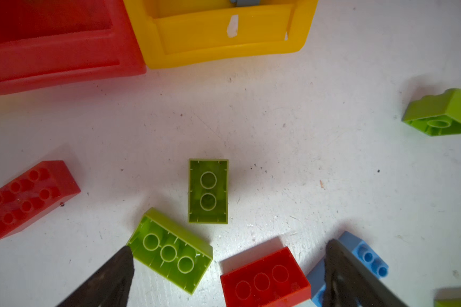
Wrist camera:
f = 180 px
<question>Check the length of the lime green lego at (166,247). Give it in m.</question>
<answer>About 0.064 m.</answer>
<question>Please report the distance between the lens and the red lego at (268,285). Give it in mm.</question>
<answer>About 139 mm.</answer>
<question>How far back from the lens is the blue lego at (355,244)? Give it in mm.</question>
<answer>About 150 mm.</answer>
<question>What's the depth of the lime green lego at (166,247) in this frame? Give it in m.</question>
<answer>About 0.148 m.</answer>
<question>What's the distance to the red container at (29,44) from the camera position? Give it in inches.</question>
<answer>About 4.5 in.</answer>
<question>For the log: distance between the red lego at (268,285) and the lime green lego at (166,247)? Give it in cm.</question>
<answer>About 8.6 cm.</answer>
